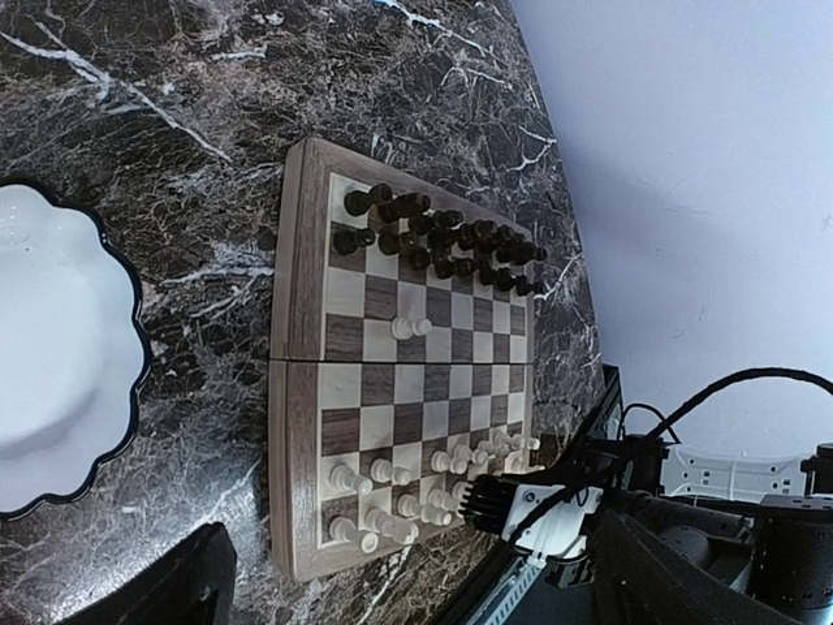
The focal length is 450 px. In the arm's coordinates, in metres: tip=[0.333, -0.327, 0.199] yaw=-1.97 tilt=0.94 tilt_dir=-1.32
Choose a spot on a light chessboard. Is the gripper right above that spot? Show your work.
Light chessboard: pixel (359, 396)
Going straight down, the gripper lands at: (168, 437)
Gap right in the picture: about 0.119 m
Gap up in the picture: about 0.019 m
Picture right, in the arm's axes = (cos(yaw), sin(yaw)) = (cos(-1.97), sin(-1.97)) = (-0.389, -0.921)
Picture up, in the arm's axes = (-sin(yaw), cos(yaw)) = (0.921, -0.389)
Move = gap right * picture right + gap up * picture up = 0.119 * (-0.389, -0.921) + 0.019 * (0.921, -0.389) = (-0.029, -0.117) m
Goal = tip + move = (0.333, -0.327) + (-0.029, -0.117) = (0.304, -0.444) m
Distance to move = sqrt((-0.029)^2 + (-0.117)^2) = 0.121 m
Lined up (within 0.02 m)? 0.121 >= 0.02, so no
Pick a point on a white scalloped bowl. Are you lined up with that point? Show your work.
White scalloped bowl: pixel (73, 344)
Going straight down, the gripper lands at: (168, 437)
Gap right in the picture: about -0.053 m
Gap up in the picture: about 0.049 m
Picture right, in the arm's axes = (cos(yaw), sin(yaw)) = (cos(-1.97), sin(-1.97)) = (-0.389, -0.921)
Picture up, in the arm's axes = (-sin(yaw), cos(yaw)) = (0.921, -0.389)
Move = gap right * picture right + gap up * picture up = -0.053 * (-0.389, -0.921) + 0.049 * (0.921, -0.389) = (0.066, 0.030) m
Goal = tip + move = (0.333, -0.327) + (0.066, 0.030) = (0.399, -0.297) m
Distance to move = sqrt(0.066^2 + 0.030^2) = 0.072 m
Lined up (within 0.02 m)? 0.072 >= 0.02, so no
